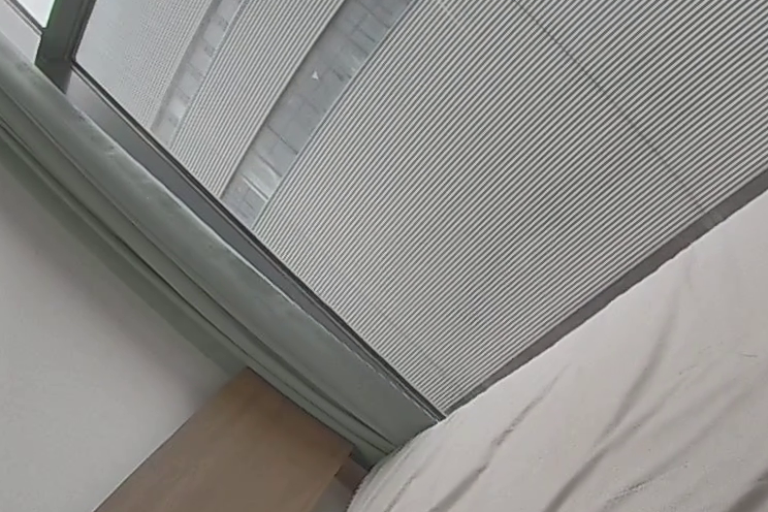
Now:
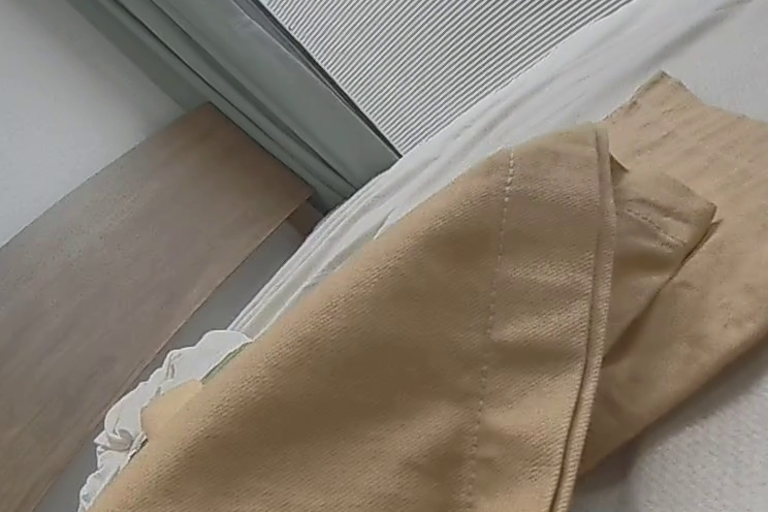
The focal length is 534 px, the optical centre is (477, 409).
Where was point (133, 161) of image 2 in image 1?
[185, 438]
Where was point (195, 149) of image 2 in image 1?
[241, 419]
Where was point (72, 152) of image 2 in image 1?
[125, 428]
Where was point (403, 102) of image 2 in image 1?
[431, 361]
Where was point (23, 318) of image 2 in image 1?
out of view
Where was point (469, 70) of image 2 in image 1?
[491, 333]
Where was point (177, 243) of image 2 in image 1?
out of view
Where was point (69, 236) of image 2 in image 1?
out of view
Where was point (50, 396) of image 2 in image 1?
out of view
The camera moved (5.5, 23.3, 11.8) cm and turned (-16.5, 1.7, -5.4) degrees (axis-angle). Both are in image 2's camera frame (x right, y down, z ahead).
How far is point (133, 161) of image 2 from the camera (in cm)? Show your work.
In image 1: (185, 438)
Lens distortion: too large to triangulate
Depth ≈ 105.5 cm
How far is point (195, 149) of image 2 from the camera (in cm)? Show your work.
In image 1: (241, 419)
Lens distortion: too large to triangulate
Depth ≈ 117.5 cm
